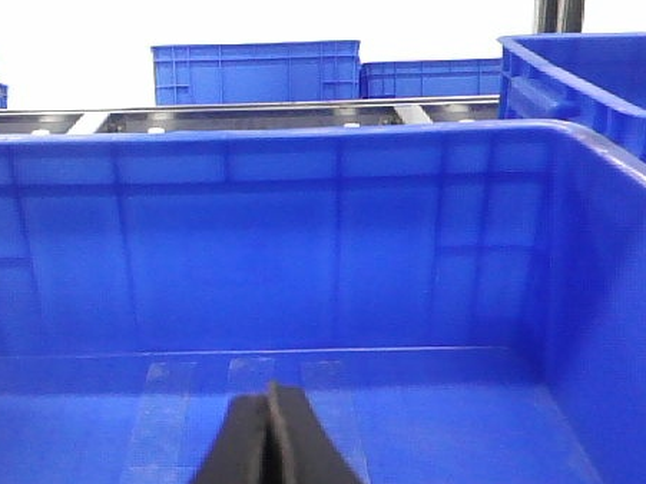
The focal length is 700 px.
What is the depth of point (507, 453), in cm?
38.9
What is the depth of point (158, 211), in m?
0.437
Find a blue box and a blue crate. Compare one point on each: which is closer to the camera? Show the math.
Blue box: at (37, 314), depth ≈ 46.9 cm
Blue crate: at (314, 70), depth ≈ 130.6 cm
Comparison: 46.9 < 130.6
Answer: blue box
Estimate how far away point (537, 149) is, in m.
0.419
